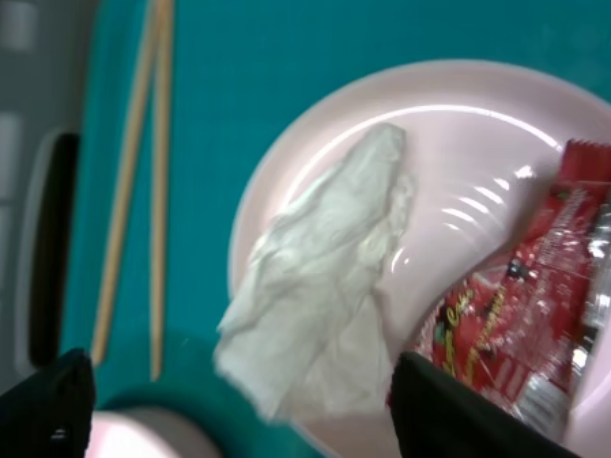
Taking the round white plate seen at (491, 116) as reference, the teal tray seen at (289, 30) appears on the left side in the photo.
Along the image's vertical axis, the round white plate seen at (491, 116) is displaced from the teal tray seen at (289, 30) in this direction: down.
